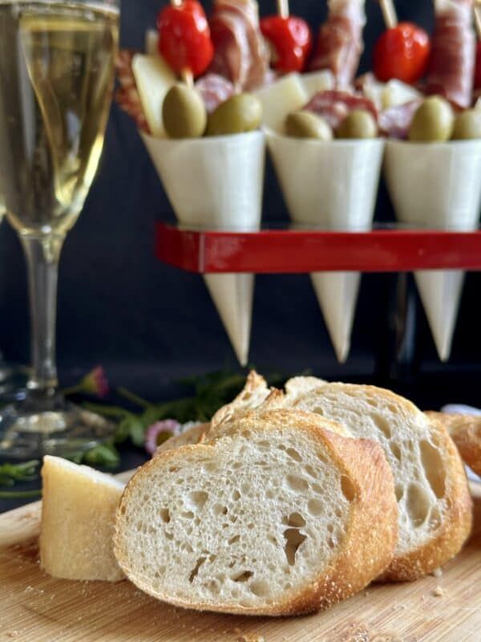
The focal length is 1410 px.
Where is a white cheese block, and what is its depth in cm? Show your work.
Location: (78, 522)
Edge pixels: (70, 462), (85, 579)
Apparent span = sqrt((85 - 70)^2 + (579 - 462)^2) = 118 px
Physical span ≈ 4.4 cm
Depth = focal length * physical span / apparent span = 1410 * 4.4 / 118 = 52.6 cm
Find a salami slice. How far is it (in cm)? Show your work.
Location: (338, 106)
Edge pixels: (304, 107), (374, 106)
Apparent span = sqrt((374 - 304)^2 + (107 - 106)^2) = 70 px
Physical span ≈ 3.4 cm
Depth = focal length * physical span / apparent span = 1410 * 3.4 / 70 = 68.5 cm
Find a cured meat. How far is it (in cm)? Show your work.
Location: (129, 90)
Edge pixels: (120, 50), (142, 131)
Apparent span = sqrt((142 - 120)^2 + (131 - 50)^2) = 84 px
Physical span ≈ 4.0 cm
Depth = focal length * physical span / apparent span = 1410 * 4.0 / 84 = 67.1 cm
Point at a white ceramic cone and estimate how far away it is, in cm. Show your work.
Location: (217, 205)
Edge pixels: (203, 138), (246, 363)
Apparent span = sqrt((246 - 203)^2 + (363 - 138)^2) = 229 px
Physical span ≈ 10.6 cm
Depth = focal length * physical span / apparent span = 1410 * 10.6 / 229 = 65.3 cm
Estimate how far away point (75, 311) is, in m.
0.867
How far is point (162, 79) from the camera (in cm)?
67.2
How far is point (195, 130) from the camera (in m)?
0.640
